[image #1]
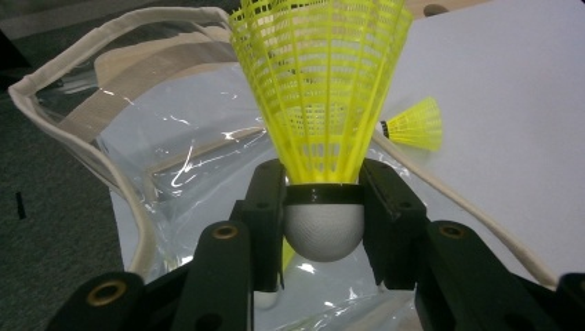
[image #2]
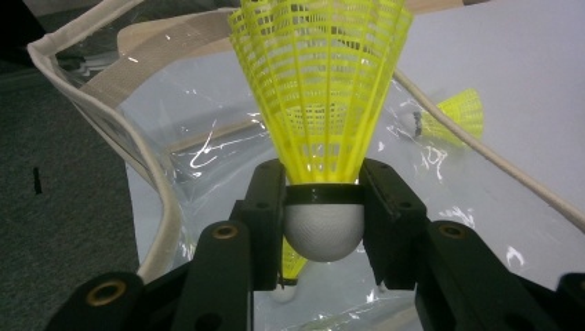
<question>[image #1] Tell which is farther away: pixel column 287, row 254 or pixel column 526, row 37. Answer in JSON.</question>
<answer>{"value": "pixel column 526, row 37"}</answer>
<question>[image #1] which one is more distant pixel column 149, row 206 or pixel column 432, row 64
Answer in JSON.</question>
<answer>{"value": "pixel column 432, row 64"}</answer>
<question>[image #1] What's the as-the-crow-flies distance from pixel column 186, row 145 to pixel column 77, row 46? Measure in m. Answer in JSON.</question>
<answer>{"value_m": 0.149}</answer>
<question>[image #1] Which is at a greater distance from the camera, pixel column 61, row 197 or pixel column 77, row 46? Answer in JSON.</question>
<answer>{"value": "pixel column 61, row 197"}</answer>
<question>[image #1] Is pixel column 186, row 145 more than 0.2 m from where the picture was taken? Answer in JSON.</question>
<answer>{"value": true}</answer>
